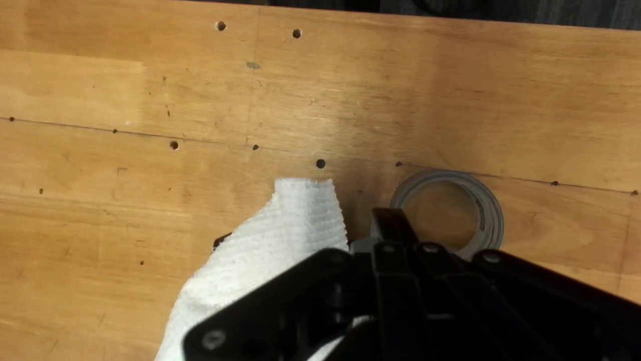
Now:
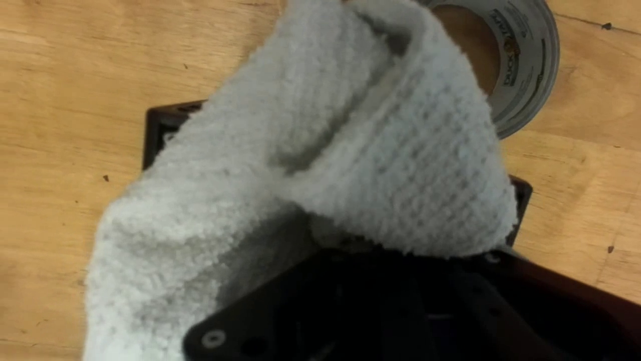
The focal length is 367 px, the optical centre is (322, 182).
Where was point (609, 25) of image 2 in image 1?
[556, 182]
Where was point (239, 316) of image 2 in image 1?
on the gripper
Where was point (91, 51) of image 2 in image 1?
[215, 219]
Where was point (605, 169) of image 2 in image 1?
hidden
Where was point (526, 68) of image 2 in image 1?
[488, 221]
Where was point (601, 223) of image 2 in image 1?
hidden
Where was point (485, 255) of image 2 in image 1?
on the gripper
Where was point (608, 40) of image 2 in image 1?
[559, 192]
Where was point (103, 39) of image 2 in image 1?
[222, 212]
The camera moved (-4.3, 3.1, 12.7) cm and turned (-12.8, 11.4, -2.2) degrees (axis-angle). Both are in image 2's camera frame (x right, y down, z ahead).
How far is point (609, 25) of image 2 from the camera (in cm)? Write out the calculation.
Same point in image 1: (556, 182)
Lens distortion: small
Corrected for the turn = (556, 182) rotated by (12.8, -11.4, 2.2) degrees = (469, 110)
Disparity in x = 469 − 609 = -140 px
Pixels from centre = 469 − 322 = 147 px
Depth = (focal length × move right − pixels from centre × move ahead) ÷ disparity = (367 × (-4.3) − 147 × 12.7) ÷ (-140) = (-1578.1 − 1866.9) ÷ (-140) = -3445 ÷ (-140) = 24.6 cm
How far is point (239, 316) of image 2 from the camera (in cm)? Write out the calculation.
Same point in image 1: it moves with the camera, so can't triangulate
Depth ≈ 9.3 cm
